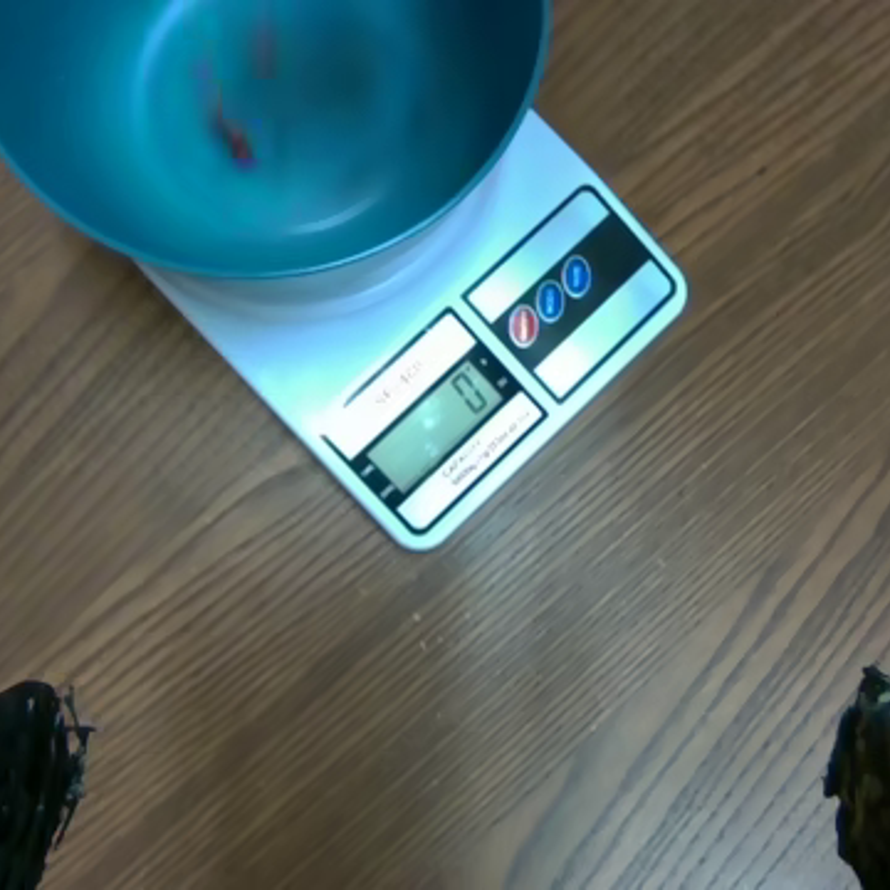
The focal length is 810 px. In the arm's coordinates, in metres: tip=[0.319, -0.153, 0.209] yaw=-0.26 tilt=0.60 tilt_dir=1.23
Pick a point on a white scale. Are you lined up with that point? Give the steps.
White scale: pixel (428, 354)
Where the gripper would land if lowered vertically: (426, 612)
Error right in the picture ≈ -0.002 m
Error up in the picture ≈ 0.096 m
Picture right, in the arm's axes = (cos(yaw), sin(yaw)) = (cos(-0.26), sin(-0.26)) = (0.966, -0.257)
Picture up, in the arm's axes = (-sin(yaw), cos(yaw)) = (0.257, 0.966)
Move = error right × picture right + error up × picture up = -0.002 × (0.966, -0.257) + 0.096 × (0.257, 0.966) = (0.023, 0.093) m
Goal = tip + move = (0.319, -0.153) + (0.023, 0.093) = (0.342, -0.060) m
Distance to move = √(0.023² + 0.093²) = 0.096 m
Lined up (within 0.02 m)? 0.096 ≥ 0.02, so no
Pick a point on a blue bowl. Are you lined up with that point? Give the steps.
Blue bowl: pixel (374, 90)
Where the gripper would land if lowered vertically: (426, 612)
Error right in the picture ≈ -0.023 m
Error up in the picture ≈ 0.187 m
Picture right, in the arm's axes = (cos(yaw), sin(yaw)) = (cos(-0.26), sin(-0.26)) = (0.966, -0.257)
Picture up, in the arm's axes = (-sin(yaw), cos(yaw)) = (0.257, 0.966)
Move = error right × picture right + error up × picture up = -0.023 × (0.966, -0.257) + 0.187 × (0.257, 0.966) = (0.026, 0.187) m
Goal = tip + move = (0.319, -0.153) + (0.026, 0.187) = (0.345, 0.034) m
Distance to move = √(0.026² + 0.187²) = 0.189 m
Lined up (within 0.02 m)? 0.189 ≥ 0.02, so no
